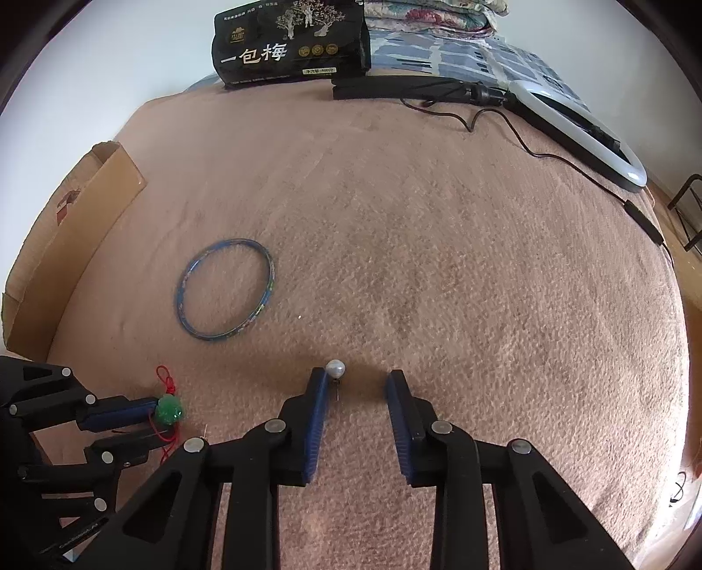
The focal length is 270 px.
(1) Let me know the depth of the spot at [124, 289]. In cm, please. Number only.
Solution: 16.1
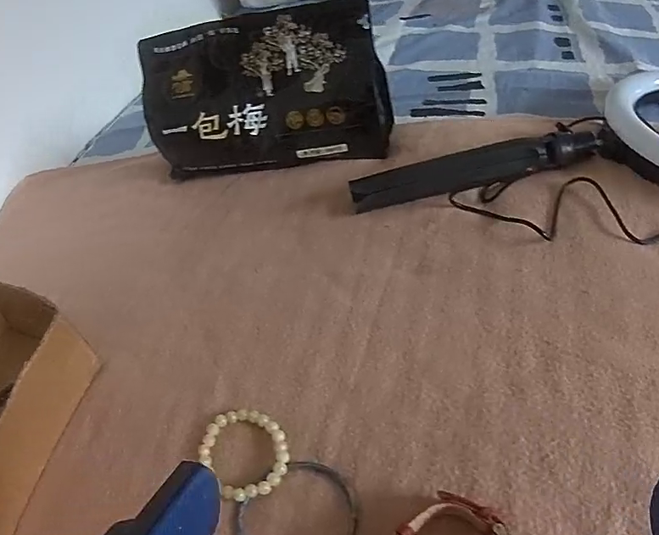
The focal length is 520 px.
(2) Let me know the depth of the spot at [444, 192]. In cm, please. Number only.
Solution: 41.7
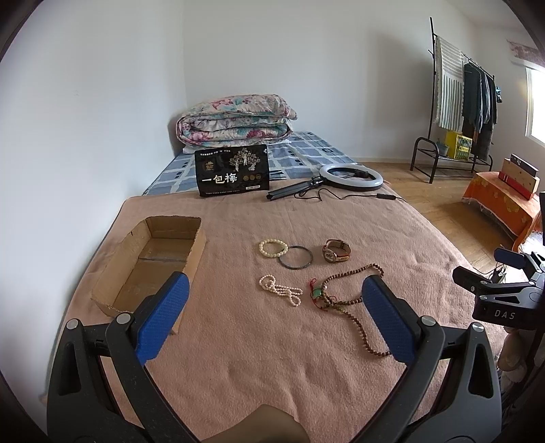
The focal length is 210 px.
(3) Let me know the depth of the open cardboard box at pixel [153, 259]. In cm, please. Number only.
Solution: 41.3
